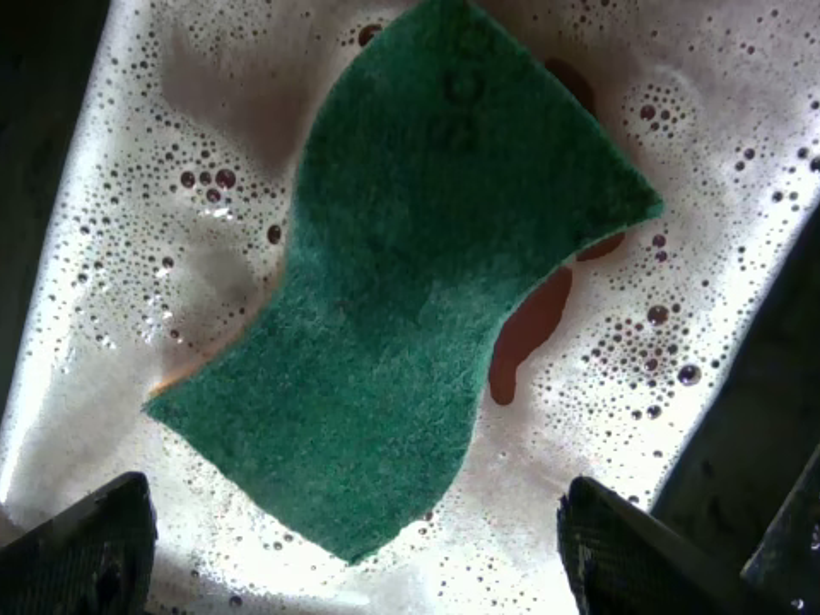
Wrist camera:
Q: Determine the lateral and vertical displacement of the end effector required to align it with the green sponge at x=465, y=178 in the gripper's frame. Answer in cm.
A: 2.3 centimeters to the right; 4.6 centimeters up.
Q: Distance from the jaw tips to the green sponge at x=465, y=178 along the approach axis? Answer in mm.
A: 43 millimeters.
